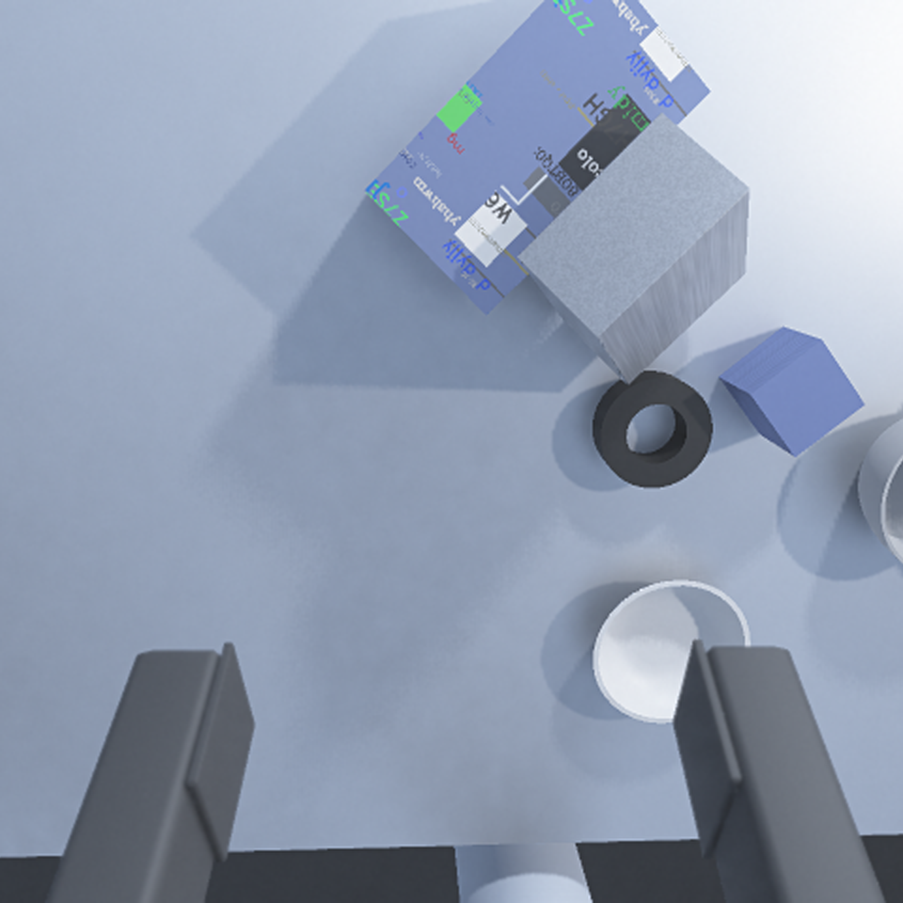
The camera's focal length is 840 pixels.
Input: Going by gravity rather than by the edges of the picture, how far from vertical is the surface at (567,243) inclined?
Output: 58 deg
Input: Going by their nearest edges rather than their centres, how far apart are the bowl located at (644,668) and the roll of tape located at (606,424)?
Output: 5.4 cm
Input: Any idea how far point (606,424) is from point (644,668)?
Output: 15.8 cm
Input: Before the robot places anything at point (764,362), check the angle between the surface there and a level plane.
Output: 90 deg
